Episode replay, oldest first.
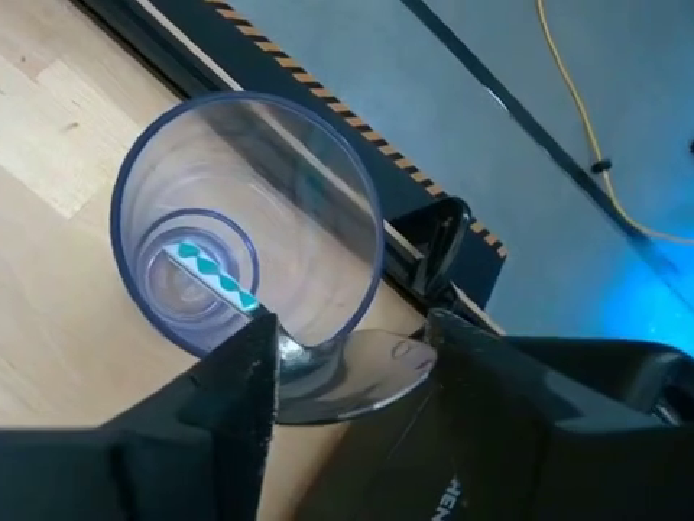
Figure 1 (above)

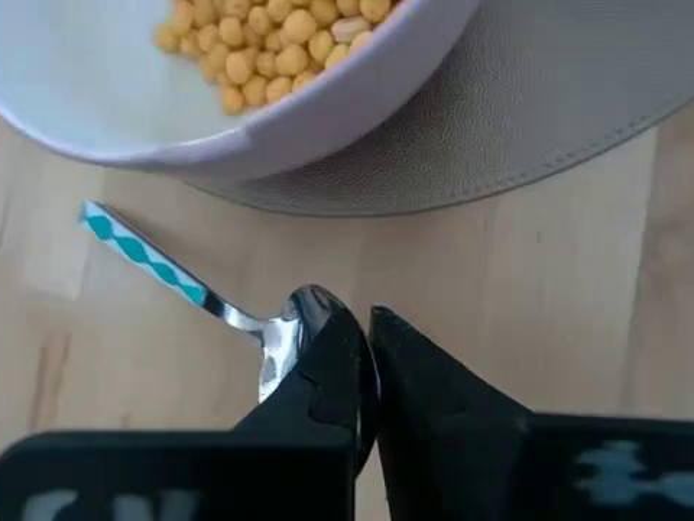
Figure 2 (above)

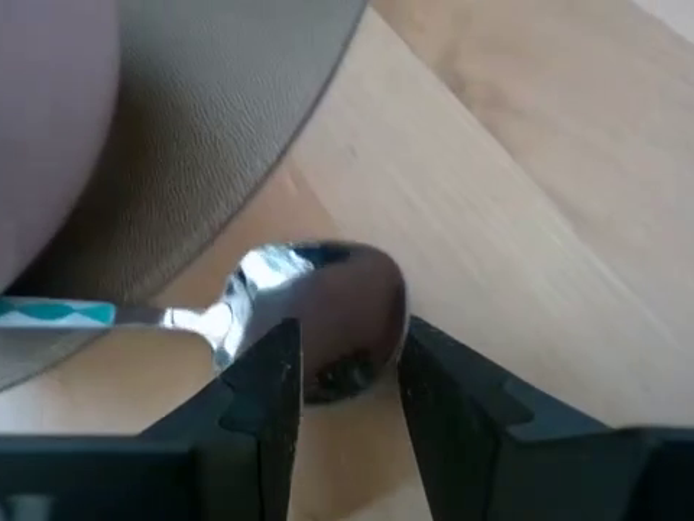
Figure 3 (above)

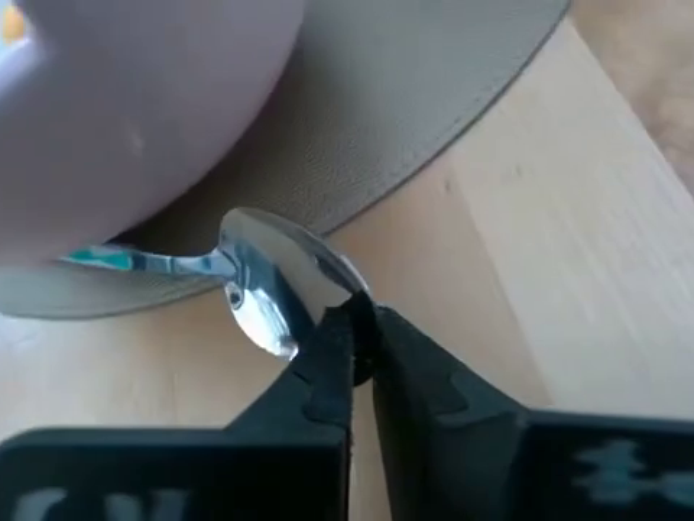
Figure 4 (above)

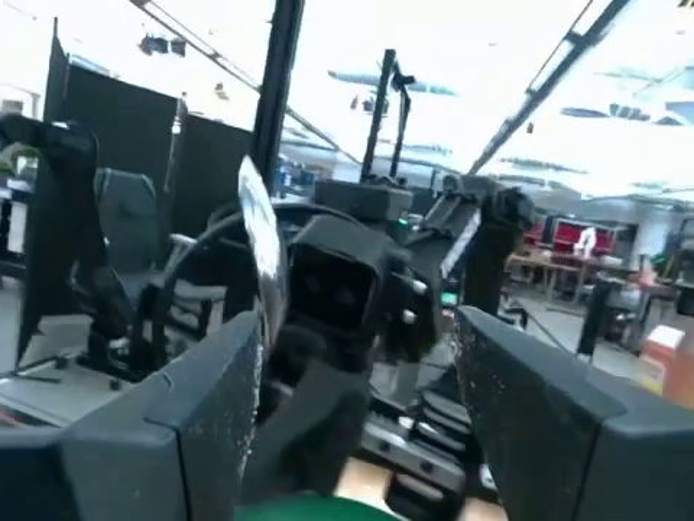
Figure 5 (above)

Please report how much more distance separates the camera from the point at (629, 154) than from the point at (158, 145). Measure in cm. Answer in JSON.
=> {"result_cm": 193}
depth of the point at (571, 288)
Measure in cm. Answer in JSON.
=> {"result_cm": 482}
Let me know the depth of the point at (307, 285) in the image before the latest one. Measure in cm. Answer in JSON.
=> {"result_cm": 11}
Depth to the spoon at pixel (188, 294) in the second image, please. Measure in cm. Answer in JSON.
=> {"result_cm": 20}
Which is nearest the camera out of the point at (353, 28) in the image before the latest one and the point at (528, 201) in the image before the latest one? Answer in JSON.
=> {"result": "point at (528, 201) in the image before the latest one"}
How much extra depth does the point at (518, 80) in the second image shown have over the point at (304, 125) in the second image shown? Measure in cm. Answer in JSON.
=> {"result_cm": 7}
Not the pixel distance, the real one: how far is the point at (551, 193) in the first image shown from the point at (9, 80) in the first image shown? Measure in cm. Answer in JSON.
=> {"result_cm": 185}
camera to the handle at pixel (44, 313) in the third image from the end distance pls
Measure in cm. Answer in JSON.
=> {"result_cm": 13}
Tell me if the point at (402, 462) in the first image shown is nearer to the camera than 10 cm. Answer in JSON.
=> {"result": false}
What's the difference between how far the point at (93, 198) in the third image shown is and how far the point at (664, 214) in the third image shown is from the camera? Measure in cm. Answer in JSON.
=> {"result_cm": 5}
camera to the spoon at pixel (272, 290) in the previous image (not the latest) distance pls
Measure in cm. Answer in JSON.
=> {"result_cm": 12}
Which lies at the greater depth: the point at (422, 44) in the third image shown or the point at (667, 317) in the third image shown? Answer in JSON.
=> {"result": "point at (422, 44) in the third image shown"}
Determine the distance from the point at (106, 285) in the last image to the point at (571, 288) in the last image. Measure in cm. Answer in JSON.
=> {"result_cm": 481}
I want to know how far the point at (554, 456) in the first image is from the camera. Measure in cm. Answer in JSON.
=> {"result_cm": 6}
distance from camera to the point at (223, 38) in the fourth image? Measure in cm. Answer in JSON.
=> {"result_cm": 10}
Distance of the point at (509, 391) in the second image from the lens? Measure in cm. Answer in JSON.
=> {"result_cm": 17}
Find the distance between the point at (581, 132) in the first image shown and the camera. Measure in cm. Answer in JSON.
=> {"result_cm": 197}
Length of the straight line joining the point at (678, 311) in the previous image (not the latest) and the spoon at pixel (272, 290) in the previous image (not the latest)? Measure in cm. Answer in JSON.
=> {"result_cm": 9}
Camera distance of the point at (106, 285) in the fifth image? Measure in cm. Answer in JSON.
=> {"result_cm": 81}
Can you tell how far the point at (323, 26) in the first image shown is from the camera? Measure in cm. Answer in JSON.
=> {"result_cm": 148}
